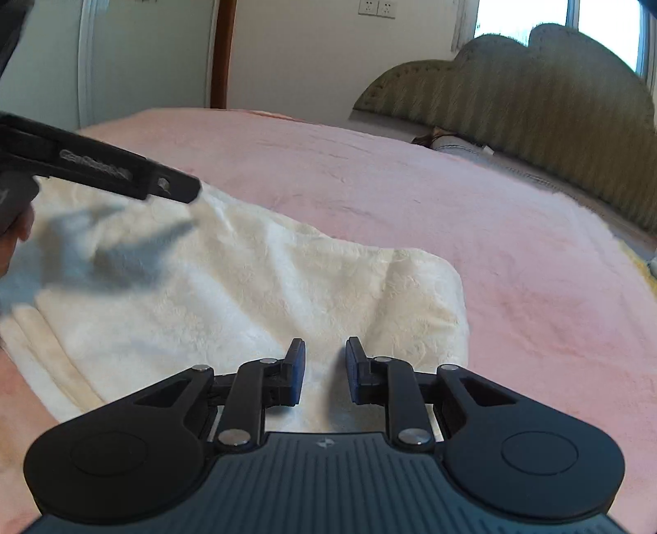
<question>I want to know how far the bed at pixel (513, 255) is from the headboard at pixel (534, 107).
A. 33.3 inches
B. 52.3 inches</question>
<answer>B. 52.3 inches</answer>
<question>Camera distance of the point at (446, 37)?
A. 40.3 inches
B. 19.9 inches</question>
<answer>A. 40.3 inches</answer>
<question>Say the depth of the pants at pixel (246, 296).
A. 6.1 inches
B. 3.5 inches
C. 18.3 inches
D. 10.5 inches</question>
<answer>A. 6.1 inches</answer>
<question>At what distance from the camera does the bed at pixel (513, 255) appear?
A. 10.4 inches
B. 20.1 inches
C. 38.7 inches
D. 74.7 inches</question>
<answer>A. 10.4 inches</answer>
